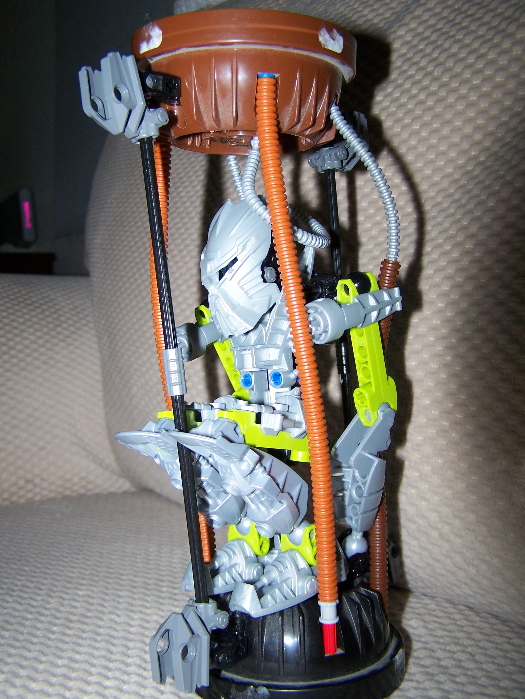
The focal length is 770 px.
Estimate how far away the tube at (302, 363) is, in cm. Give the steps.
Edge pixels: (263, 75), (335, 654)
Actual size ~ 20.6 cm
Size in the image = sqrt((335 - 263)**2 + (654 - 75)**2) = 583 px
Depth = focal length * actual size / size in the image = 770 * 20.6 / 583 = 27.2 cm
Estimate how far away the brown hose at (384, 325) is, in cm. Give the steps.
Edge pixels: (391, 259), (377, 590)
Actual size ~ 12.9 cm
Size in the image = sqrt((391 - 377)**2 + (590 - 259)**2) = 331 px
Depth = focal length * actual size / size in the image = 770 * 12.9 / 331 = 30.0 cm
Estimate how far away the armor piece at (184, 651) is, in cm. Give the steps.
Edge pixels: (210, 599), (181, 690)
Actual size ~ 3.3 cm
Size in the image = sqrt((210 - 181)**2 + (690 - 599)**2) = 96 px
Depth = focal length * actual size / size in the image = 770 * 3.3 / 96 = 26.5 cm
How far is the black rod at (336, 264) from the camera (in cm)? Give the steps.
Edge pixels: (328, 169), (349, 423)
Actual size ~ 12.2 cm
Size in the image = sqrt((349 - 328)**2 + (423 - 169)**2) = 255 px
Depth = focal length * actual size / size in the image = 770 * 12.2 / 255 = 36.8 cm
